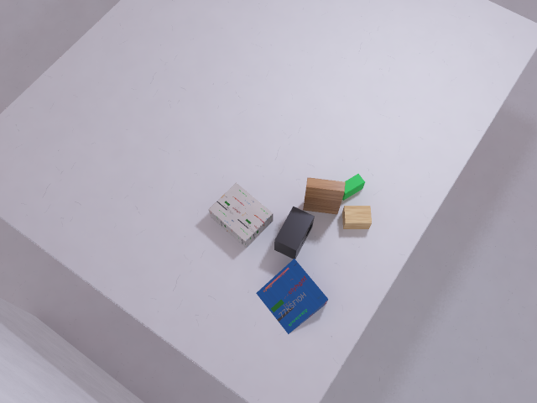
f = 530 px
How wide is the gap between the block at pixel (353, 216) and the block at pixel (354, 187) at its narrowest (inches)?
about 1 in
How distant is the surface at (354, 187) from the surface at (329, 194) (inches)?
about 4 in
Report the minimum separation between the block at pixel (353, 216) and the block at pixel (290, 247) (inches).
about 3 in
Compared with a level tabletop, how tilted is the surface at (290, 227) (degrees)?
about 0 deg
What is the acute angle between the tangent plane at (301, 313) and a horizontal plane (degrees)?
about 22 deg
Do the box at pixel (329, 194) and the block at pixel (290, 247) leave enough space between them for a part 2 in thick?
no
